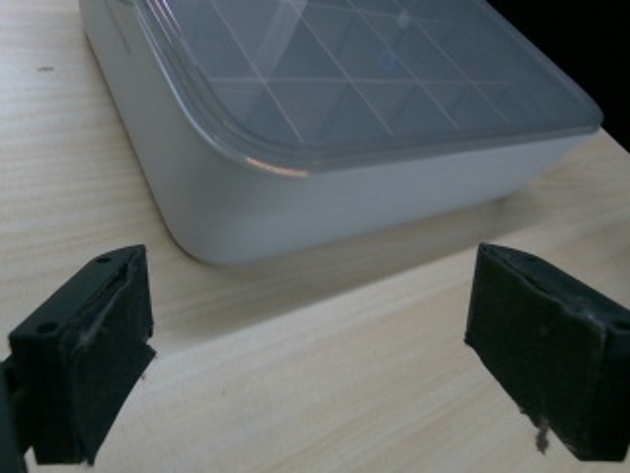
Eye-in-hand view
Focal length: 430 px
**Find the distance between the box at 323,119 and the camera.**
8.3 in.

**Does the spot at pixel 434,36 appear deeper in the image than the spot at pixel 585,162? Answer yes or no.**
No.

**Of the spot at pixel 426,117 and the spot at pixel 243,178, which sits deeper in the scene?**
The spot at pixel 426,117.

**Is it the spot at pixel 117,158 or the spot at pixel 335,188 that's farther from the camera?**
The spot at pixel 117,158.

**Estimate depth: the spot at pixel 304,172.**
6.2 in.

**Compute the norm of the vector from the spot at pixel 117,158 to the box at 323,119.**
4.4 in.

